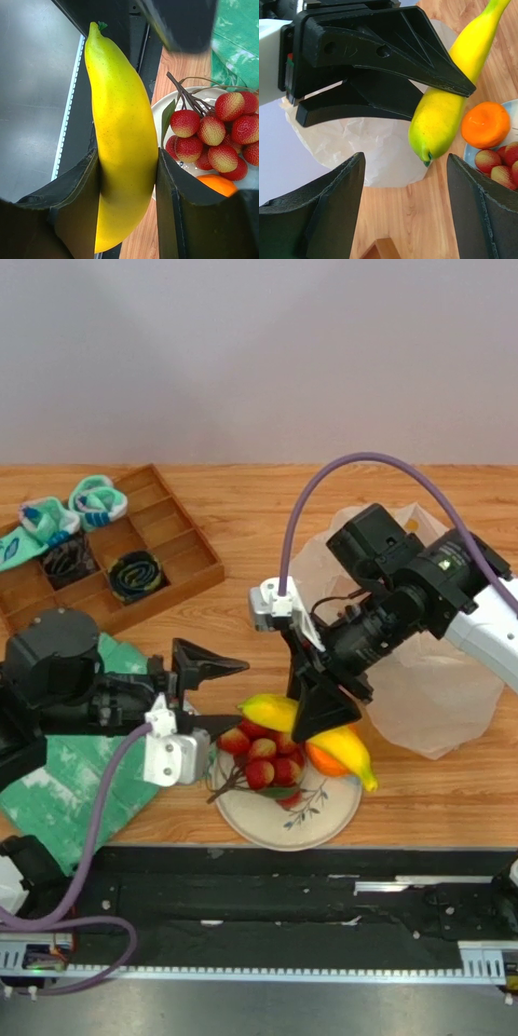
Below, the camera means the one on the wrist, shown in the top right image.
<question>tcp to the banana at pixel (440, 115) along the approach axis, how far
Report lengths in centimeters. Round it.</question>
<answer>4 centimeters from the fingertips.</answer>
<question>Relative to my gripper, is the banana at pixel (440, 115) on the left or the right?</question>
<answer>From what I can see, right.</answer>
